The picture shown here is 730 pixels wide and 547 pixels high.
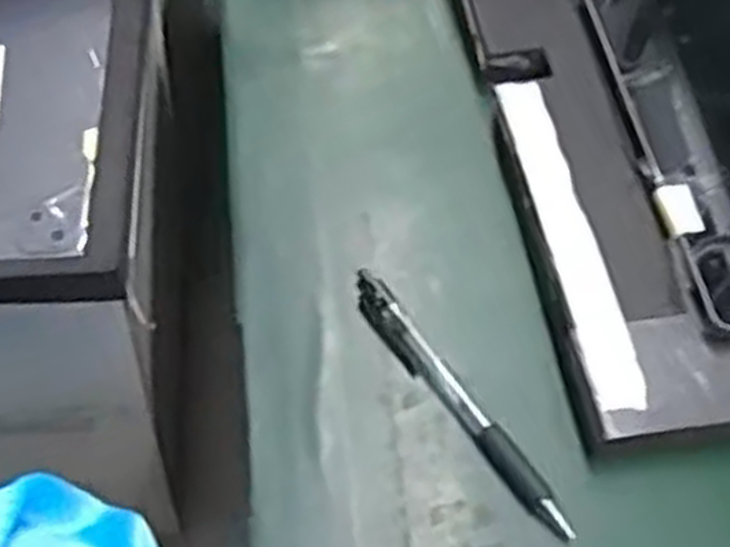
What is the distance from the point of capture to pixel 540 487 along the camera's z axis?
0.423m

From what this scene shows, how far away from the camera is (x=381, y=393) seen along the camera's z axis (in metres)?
0.443

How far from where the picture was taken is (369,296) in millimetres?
457

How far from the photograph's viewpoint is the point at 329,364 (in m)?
0.448

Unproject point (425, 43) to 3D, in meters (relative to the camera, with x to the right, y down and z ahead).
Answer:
(0.033, -0.124, 0.545)

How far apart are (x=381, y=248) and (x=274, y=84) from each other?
10.5 cm

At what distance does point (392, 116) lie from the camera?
1.714 ft

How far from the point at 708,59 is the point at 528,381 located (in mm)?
187

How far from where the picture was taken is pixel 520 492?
42.2cm

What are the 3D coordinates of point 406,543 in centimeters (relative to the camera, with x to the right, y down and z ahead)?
(1.7, 10.6, 41.6)

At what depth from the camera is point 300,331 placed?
1.493ft

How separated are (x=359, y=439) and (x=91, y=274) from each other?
0.209 m

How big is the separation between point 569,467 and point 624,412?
3.6 centimetres

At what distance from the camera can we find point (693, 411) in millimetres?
422

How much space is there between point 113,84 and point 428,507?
1.188 ft

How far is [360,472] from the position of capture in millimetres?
426

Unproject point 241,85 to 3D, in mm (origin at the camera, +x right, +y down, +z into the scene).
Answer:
(-61, -94, 508)

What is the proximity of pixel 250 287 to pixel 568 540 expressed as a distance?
0.171m
